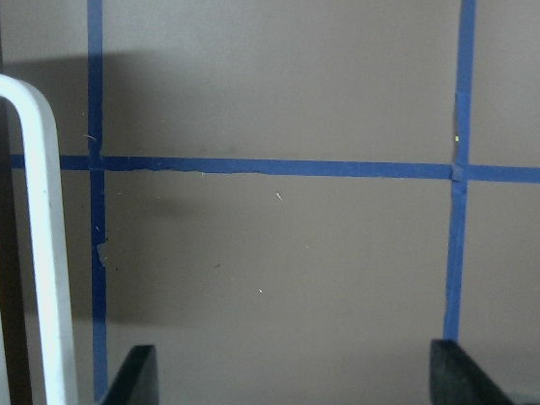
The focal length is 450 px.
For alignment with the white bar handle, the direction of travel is left.
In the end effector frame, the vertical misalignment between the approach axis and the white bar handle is 3 inches up.
